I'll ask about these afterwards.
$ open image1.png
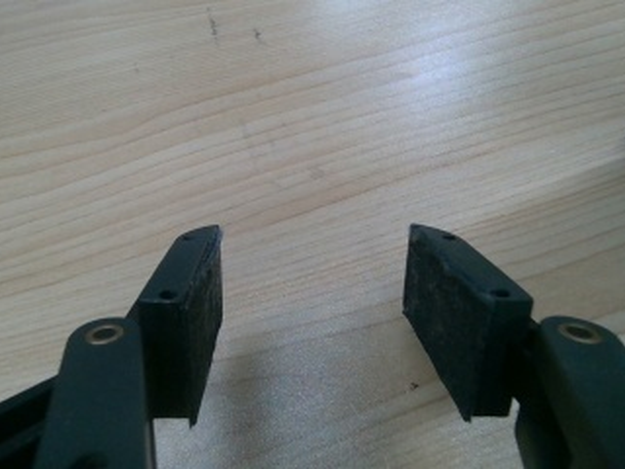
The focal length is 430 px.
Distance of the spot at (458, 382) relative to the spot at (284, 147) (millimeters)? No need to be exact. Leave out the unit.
116
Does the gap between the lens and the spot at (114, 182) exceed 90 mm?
yes
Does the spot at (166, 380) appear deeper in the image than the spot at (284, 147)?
no
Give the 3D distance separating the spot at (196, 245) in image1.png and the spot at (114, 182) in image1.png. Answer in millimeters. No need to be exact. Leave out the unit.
95
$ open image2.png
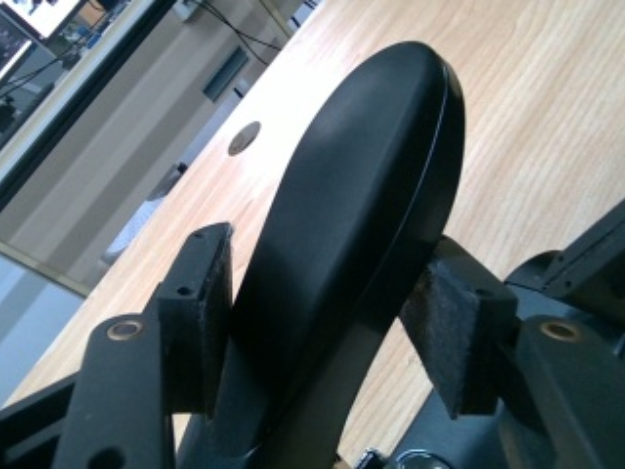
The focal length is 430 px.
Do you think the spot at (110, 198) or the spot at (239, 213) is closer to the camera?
spot at (239, 213)
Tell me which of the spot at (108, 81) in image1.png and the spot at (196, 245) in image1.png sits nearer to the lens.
spot at (196, 245) in image1.png
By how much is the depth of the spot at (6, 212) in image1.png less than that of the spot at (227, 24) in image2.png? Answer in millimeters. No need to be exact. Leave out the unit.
1310
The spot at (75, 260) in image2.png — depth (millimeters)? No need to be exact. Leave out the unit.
1365
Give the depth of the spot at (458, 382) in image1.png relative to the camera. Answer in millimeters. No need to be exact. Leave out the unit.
82
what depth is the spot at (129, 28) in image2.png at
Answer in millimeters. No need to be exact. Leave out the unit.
1042
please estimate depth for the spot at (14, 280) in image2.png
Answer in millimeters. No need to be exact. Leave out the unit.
1206
